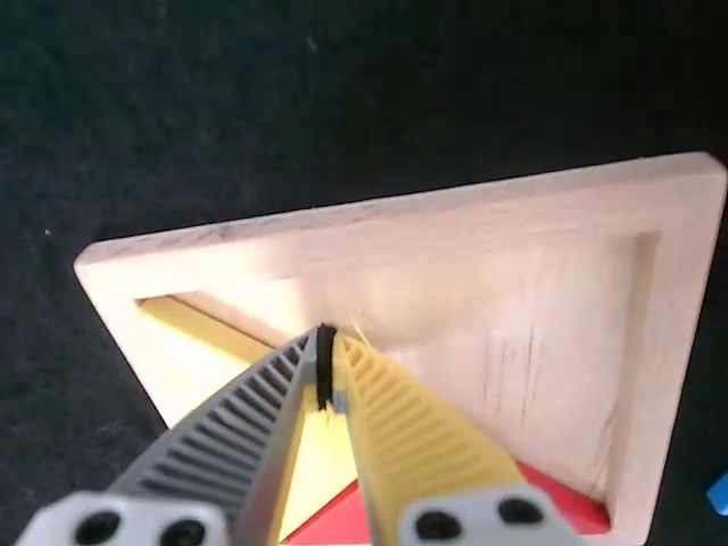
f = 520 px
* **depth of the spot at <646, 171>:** 8.6 cm
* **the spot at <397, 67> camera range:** 8.1 cm
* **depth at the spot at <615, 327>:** 10.9 cm
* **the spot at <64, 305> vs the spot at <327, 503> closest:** the spot at <64, 305>
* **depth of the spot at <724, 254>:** 9.9 cm
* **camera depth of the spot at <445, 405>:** 10.1 cm
